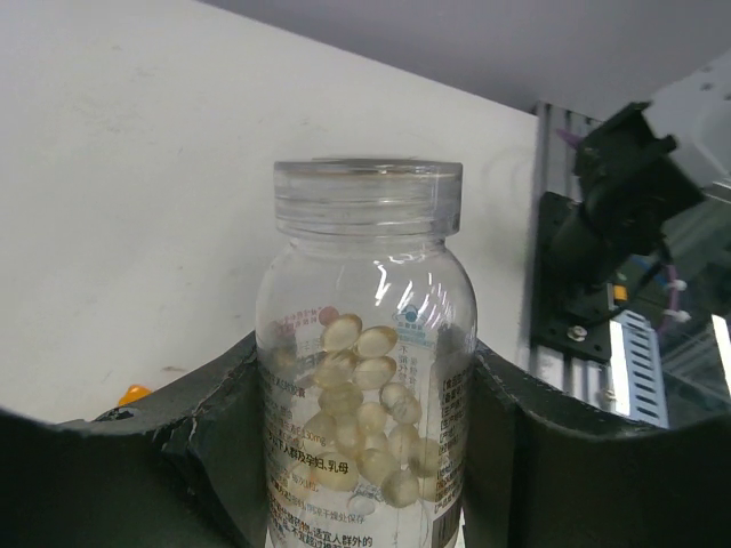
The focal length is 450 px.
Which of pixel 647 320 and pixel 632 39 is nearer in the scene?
pixel 647 320

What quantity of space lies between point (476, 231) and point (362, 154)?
0.475ft

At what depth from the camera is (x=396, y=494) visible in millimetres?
91

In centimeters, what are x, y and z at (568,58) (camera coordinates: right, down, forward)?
(26.5, -28.9, 58.2)

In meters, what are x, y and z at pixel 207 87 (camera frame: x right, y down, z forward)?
(-0.176, -0.212, 0.493)

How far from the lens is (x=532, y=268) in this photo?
1.387 feet

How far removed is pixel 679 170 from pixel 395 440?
0.312 m

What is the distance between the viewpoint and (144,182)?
1.290 ft

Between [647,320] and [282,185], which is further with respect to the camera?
[647,320]

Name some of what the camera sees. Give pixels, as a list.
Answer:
- clear plastic vial [366,343]

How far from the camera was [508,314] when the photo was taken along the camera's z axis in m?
0.383

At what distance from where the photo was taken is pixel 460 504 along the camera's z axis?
113 millimetres

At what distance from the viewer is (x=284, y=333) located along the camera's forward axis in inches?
3.53

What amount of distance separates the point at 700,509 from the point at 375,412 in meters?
0.055

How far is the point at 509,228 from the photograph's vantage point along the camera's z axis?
0.449 metres

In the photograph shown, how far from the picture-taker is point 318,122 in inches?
19.42

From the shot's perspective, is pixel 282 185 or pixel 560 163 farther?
pixel 560 163

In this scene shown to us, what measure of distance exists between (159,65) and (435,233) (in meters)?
0.534
